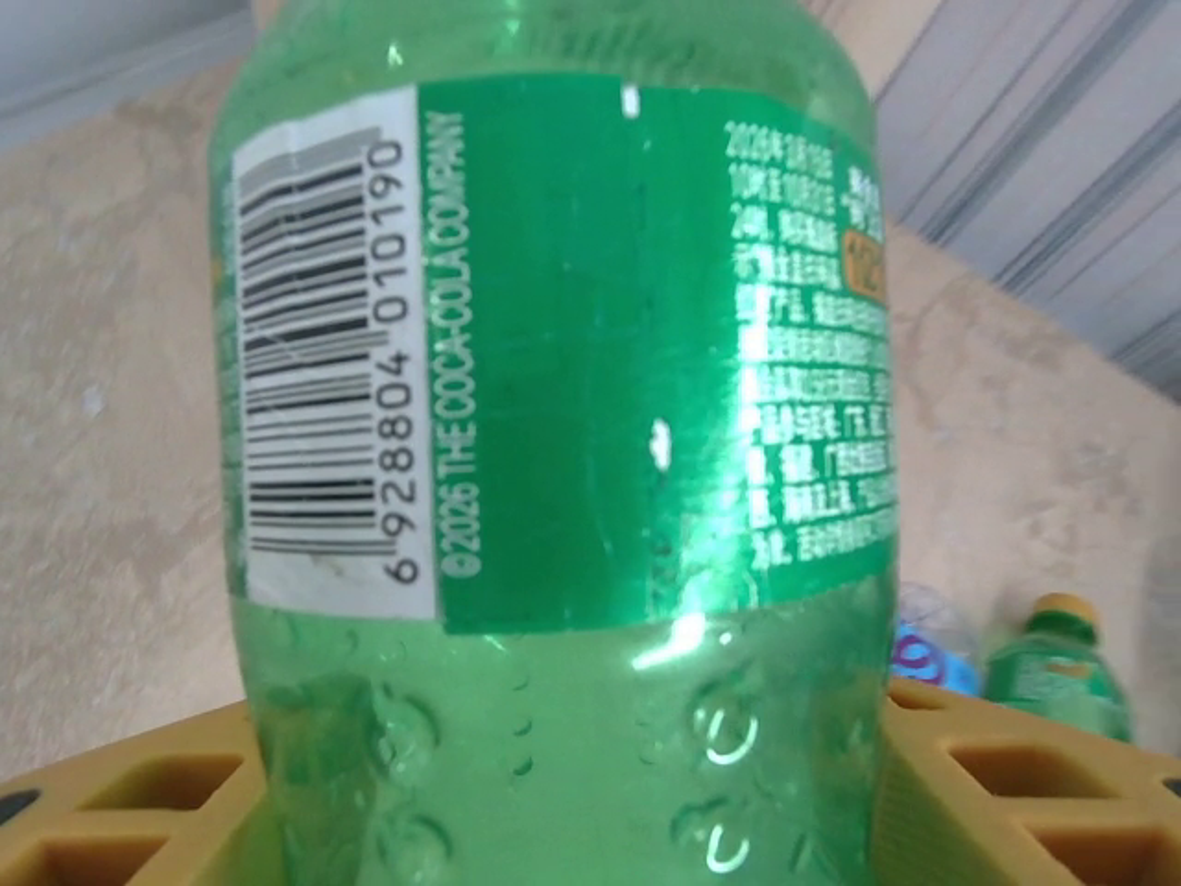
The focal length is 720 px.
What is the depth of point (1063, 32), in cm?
48.7
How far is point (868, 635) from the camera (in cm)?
6.2
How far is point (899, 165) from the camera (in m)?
0.601
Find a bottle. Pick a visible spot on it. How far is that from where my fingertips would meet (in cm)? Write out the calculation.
Where the fingertips would meet: at (589, 700), depth ≈ 9.4 cm
Bottle: at (556, 340), depth ≈ 5.2 cm
Forward = object depth − fingertip depth = 5.2 − 9.4 = -4.2 cm
Right of the fingertips ≈ -0.3 cm
Down from the fingertips ≈ -4.1 cm
Total distance = √(forward² + right² + down²) = √((-4.2)² + (-0.3)² + (-4.1)²) = 5.9 cm
